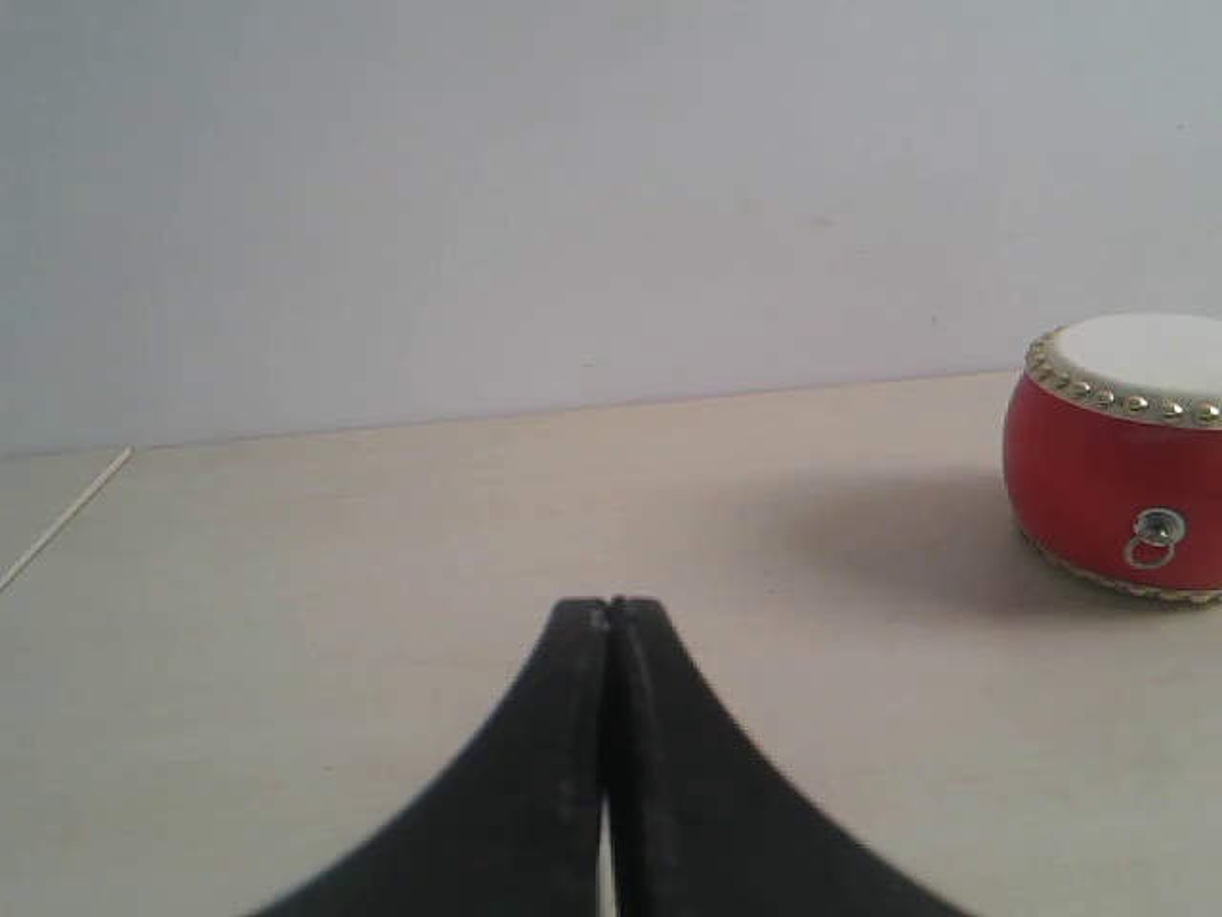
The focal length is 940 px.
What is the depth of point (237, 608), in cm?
51.4
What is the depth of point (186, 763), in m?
0.41
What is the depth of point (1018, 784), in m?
0.35
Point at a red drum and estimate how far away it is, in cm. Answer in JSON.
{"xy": [1114, 421], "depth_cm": 40.7}
